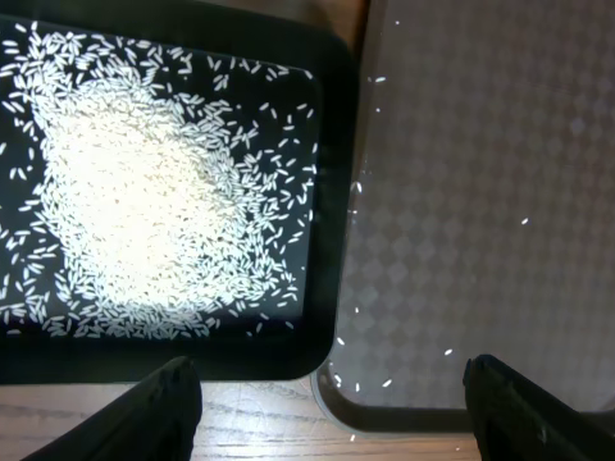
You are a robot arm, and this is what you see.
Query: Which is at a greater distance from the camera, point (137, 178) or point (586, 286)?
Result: point (586, 286)
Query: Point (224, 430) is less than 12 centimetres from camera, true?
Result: No.
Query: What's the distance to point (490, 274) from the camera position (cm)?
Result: 28.8
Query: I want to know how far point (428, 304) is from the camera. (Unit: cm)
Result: 28.0
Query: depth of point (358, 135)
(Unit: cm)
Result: 25.9
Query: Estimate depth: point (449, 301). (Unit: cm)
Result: 28.3
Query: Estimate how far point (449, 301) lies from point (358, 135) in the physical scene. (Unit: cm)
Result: 13.0
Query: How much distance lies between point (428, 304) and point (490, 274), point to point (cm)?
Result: 5.1
